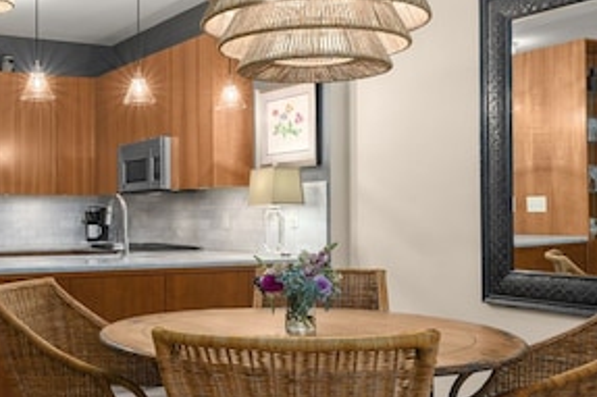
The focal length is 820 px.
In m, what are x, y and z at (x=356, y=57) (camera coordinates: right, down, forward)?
(0.16, -0.40, 2.41)

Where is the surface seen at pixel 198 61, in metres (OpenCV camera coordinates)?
(-0.65, -0.88, 5.26)

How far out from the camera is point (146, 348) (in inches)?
90.4

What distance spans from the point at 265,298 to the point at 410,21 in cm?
158

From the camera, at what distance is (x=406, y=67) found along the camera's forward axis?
4472mm

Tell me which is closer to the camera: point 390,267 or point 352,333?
point 352,333

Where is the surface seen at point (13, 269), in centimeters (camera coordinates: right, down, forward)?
(-134, 33, 369)

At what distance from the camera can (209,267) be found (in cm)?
426

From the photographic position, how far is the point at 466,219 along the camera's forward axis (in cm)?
415

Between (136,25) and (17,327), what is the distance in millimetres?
4456

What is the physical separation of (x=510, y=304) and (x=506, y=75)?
1.05 meters

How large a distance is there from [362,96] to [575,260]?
1.55m

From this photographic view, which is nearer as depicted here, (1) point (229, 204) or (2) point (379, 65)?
(2) point (379, 65)

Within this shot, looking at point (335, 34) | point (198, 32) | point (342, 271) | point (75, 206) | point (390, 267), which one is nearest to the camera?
point (335, 34)

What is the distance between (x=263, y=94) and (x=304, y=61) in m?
2.63

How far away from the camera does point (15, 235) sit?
6712mm

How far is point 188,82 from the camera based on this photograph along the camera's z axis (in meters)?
5.38

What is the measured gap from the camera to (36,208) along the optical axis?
22.4 ft

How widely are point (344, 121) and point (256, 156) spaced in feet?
2.20

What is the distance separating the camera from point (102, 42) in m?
7.03

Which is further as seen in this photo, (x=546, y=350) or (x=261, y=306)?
(x=261, y=306)

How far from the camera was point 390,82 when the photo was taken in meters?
4.57

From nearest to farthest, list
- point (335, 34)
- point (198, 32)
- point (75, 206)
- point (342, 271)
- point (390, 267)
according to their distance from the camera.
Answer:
point (335, 34) → point (342, 271) → point (390, 267) → point (198, 32) → point (75, 206)
